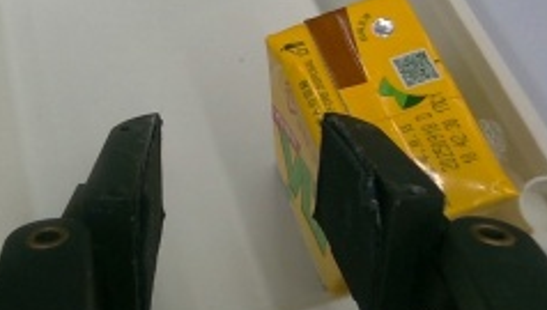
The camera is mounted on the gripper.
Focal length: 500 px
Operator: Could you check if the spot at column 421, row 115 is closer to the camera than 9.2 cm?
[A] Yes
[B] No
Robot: B
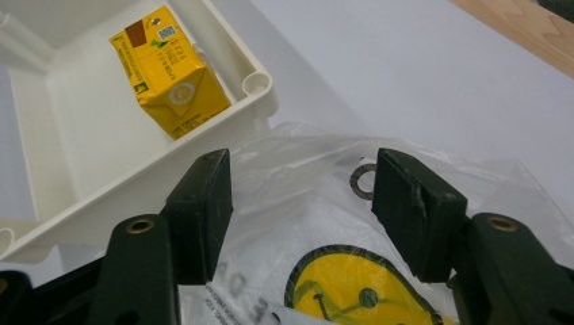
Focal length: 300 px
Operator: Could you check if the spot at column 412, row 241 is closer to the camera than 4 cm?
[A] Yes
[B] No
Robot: B
